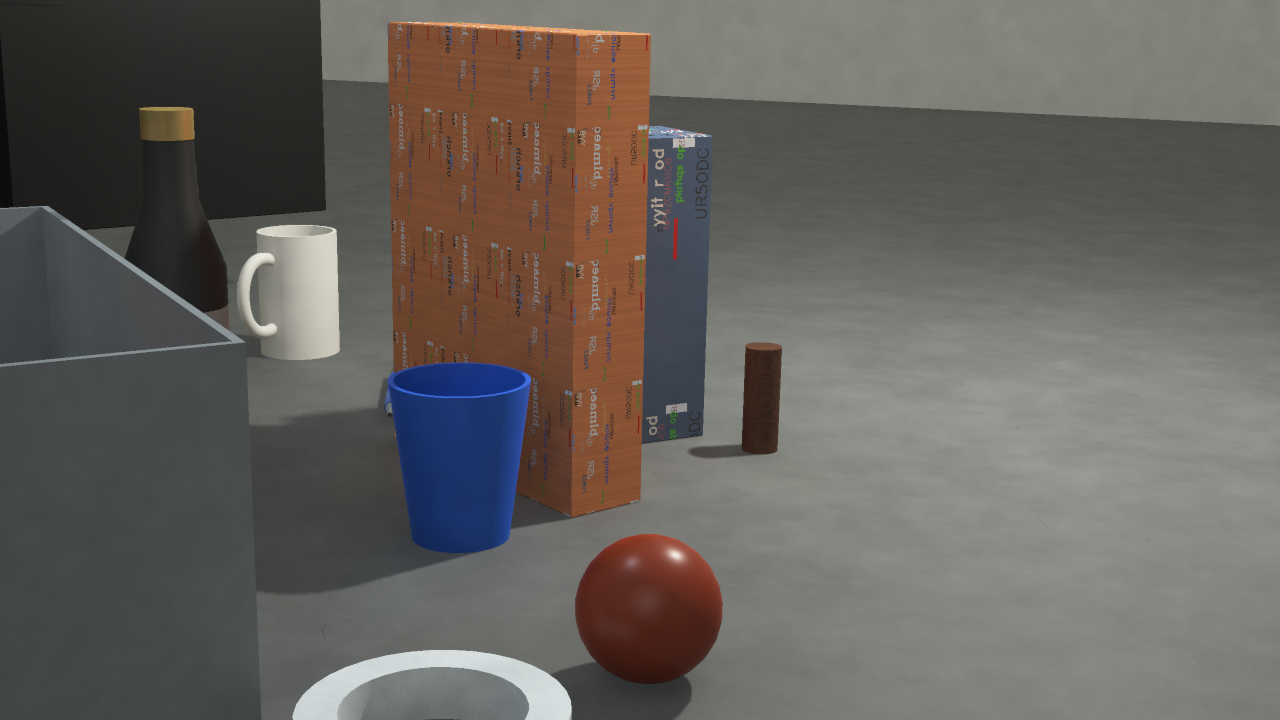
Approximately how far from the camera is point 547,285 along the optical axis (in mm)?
886

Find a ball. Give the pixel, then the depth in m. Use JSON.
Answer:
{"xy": [648, 608], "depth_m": 0.655}

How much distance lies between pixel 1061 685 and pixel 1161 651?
7.1cm

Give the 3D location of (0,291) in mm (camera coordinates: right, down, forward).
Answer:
(-382, -41, 910)

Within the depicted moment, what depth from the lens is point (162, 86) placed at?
53.62 inches

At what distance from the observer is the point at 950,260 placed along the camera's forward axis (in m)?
1.80

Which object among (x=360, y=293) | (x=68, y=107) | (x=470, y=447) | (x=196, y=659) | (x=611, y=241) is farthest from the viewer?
(x=360, y=293)

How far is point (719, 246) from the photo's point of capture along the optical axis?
1.86 m

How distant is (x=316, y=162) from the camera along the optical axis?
147.2 centimetres

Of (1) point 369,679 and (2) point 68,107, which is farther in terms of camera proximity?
(2) point 68,107

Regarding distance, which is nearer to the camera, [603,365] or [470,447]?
[470,447]

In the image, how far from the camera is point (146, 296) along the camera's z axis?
0.70 metres

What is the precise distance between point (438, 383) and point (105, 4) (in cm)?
64.3

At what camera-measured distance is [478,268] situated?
940 millimetres

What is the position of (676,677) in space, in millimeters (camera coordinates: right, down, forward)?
(16, 141, 676)

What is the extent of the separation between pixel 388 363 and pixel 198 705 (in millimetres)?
662

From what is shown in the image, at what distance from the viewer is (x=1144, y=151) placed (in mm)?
3115

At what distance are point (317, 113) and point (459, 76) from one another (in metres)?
0.57

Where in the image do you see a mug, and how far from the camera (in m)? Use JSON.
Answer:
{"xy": [293, 292], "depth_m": 1.246}
